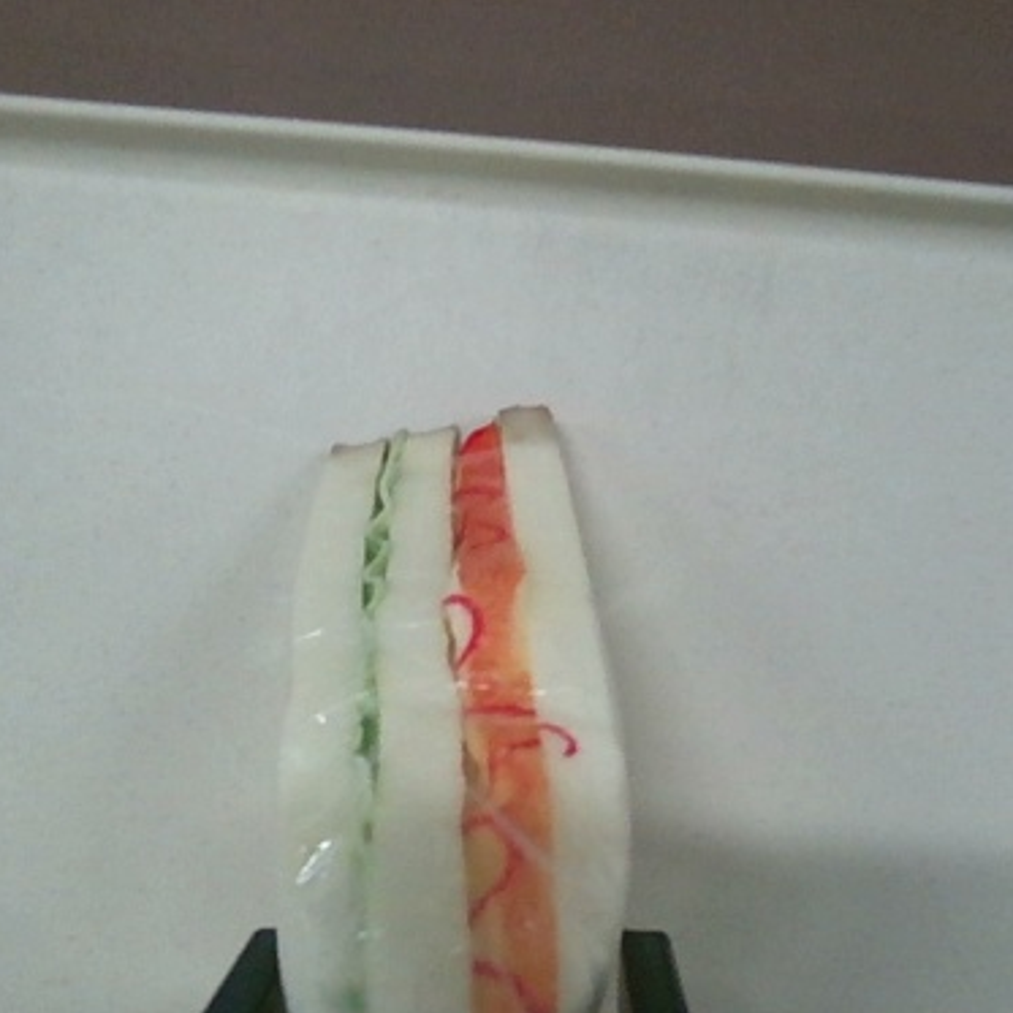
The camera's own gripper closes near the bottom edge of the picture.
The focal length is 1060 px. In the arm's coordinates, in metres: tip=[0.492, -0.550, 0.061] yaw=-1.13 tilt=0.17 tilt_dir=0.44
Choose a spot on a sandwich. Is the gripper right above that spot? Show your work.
Sandwich: pixel (454, 816)
Going straight down, the gripper lands at: (467, 978)
Offset right in the picture ≈ 0.000 m
Offset up in the picture ≈ 0.029 m
Picture right, in the arm's axes = (cos(yaw), sin(yaw)) = (cos(-1.13), sin(-1.13)) = (0.427, -0.904)
Picture up, in the arm's axes = (-sin(yaw), cos(yaw)) = (0.904, 0.427)
Move = offset right * picture right + offset up * picture up = 0.000 * (0.427, -0.904) + 0.029 * (0.904, 0.427) = (0.026, 0.012) m
Goal = tip + move = (0.492, -0.550) + (0.026, 0.012) = (0.518, -0.538) m
Distance to move = sqrt(0.026^2 + 0.012^2) = 0.029 m
Lined up (within 0.02 m)? 0.029 >= 0.02, so no
